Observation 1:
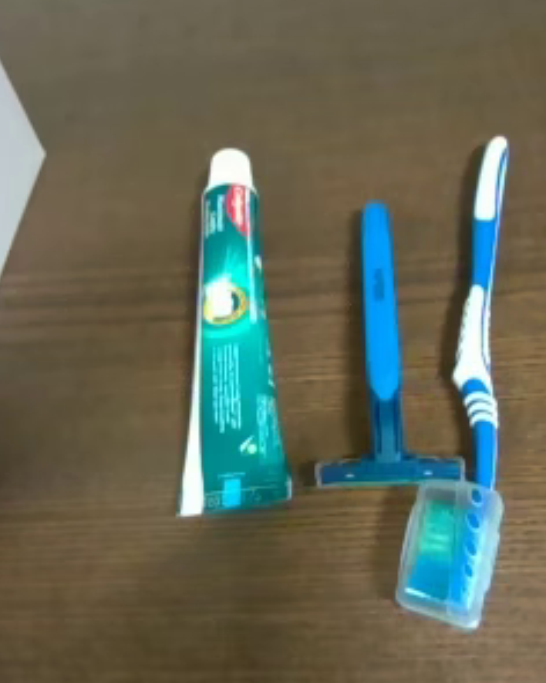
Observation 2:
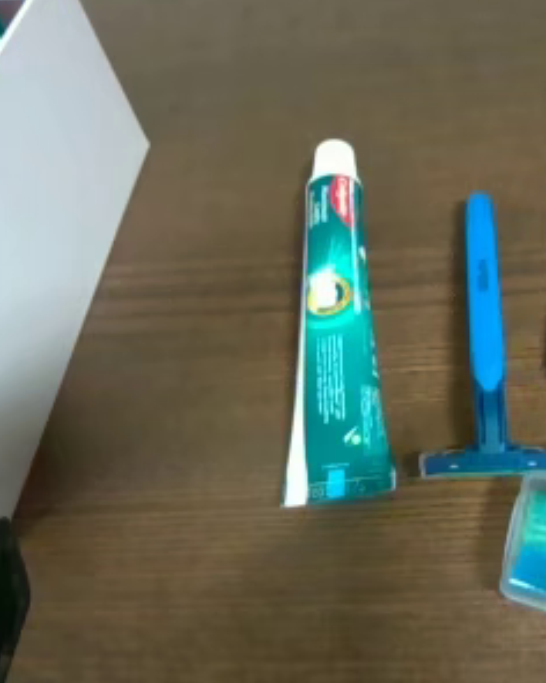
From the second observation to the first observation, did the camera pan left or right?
right
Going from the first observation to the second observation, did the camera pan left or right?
left
